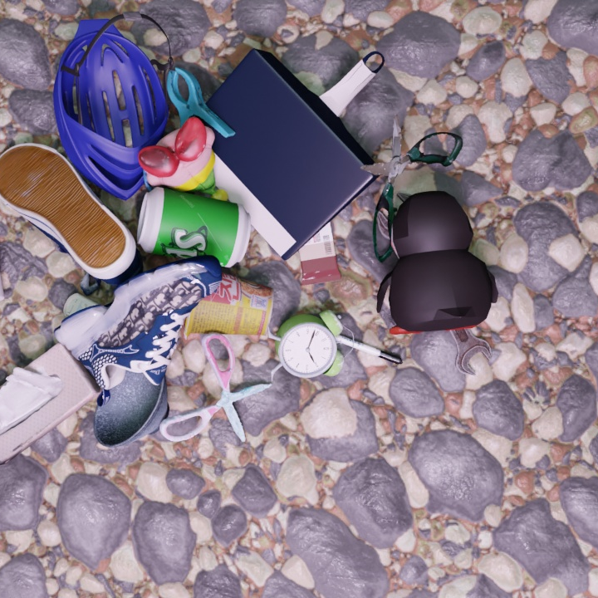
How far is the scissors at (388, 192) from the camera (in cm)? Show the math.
Opposite edges: (458, 134), (375, 257)
Real size parallel to the image plane ≈ 20.1 cm
Apparent size = sqrt((458 - 375)^2 + (257 - 134)^2) = 148 px
Focal length ≈ 760 px
Depth = focal length * real size / apparent size = 760 * 20.1 / 148 = 103.2 cm
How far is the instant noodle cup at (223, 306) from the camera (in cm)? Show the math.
Opposite edges: (188, 317), (270, 317)
Real size parallel to the image plane ≈ 11.3 cm
Apparent size = 270 - 188 = 82 px
Depth = focal length * real size / apparent size = 760 * 11.3 / 82 = 104.7 cm
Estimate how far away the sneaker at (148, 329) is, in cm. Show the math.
Opposite edges: (72, 353), (220, 264)
Real size parallel to the image plane ≈ 22.3 cm
Apparent size = sqrt((220 - 72)^2 + (353 - 264)^2) = 173 px
Depth = focal length * real size / apparent size = 760 * 22.3 / 173 = 98.0 cm
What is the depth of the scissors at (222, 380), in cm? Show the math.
Opposite edges: (223, 334), (172, 442)
Real size parallel to the image plane ≈ 16.1 cm
Apparent size = sqrt((223 - 172)^2 + (442 - 334)^2) = 119 px
Depth = focal length * real size / apparent size = 760 * 16.1 / 119 = 102.8 cm
